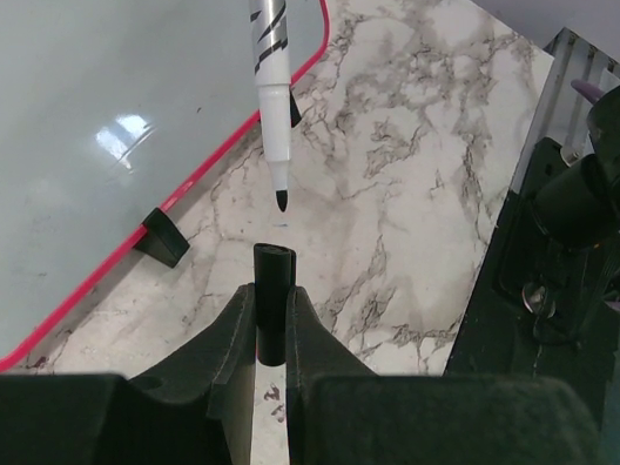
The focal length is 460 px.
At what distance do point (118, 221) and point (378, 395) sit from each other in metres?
0.238

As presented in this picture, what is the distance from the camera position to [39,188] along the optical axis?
0.206 meters

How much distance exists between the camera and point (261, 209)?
0.322 meters

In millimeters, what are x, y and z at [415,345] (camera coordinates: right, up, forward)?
(71, -77, 314)

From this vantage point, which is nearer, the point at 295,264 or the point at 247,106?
the point at 295,264

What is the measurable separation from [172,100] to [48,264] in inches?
4.40

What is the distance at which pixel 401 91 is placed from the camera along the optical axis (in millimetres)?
434

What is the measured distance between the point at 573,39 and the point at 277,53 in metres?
0.617

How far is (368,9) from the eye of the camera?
478 millimetres

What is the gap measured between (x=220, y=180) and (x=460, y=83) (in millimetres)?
286

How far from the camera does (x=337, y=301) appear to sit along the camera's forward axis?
0.309 metres

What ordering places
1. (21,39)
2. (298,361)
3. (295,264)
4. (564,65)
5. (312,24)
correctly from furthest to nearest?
(564,65) > (312,24) > (21,39) > (295,264) > (298,361)

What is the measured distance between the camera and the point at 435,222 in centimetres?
37.2

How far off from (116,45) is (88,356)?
163 millimetres

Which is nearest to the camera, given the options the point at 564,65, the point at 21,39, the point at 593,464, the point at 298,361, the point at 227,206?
the point at 593,464

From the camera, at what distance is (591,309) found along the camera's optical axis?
378 mm

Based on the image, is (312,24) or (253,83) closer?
(253,83)

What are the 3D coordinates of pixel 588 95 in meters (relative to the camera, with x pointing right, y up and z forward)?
(0.262, 0.129, 0.440)

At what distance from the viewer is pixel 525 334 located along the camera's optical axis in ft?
1.143

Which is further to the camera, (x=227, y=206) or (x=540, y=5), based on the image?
(x=540, y=5)

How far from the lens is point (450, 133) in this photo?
1.411 ft

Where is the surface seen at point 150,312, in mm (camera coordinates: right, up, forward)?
(-93, -47, 264)

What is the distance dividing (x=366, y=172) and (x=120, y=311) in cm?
21.3
